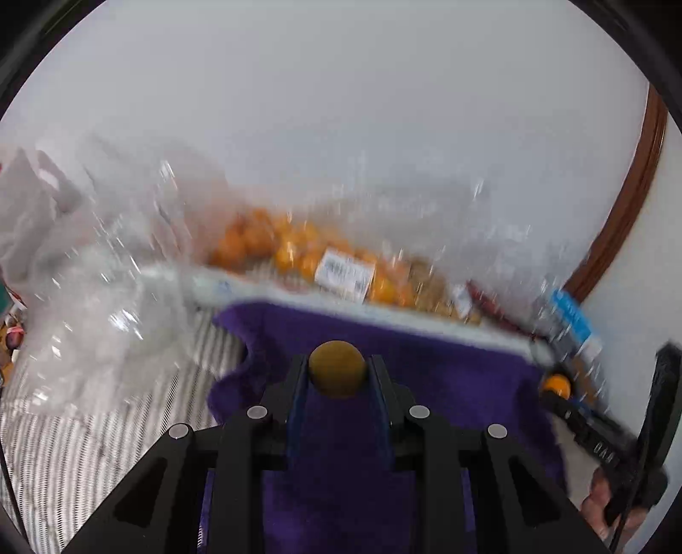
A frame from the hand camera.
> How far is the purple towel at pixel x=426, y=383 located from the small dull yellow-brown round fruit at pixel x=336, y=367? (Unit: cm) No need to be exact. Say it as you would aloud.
Sixteen centimetres.
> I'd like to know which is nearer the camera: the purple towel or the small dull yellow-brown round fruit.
The small dull yellow-brown round fruit.
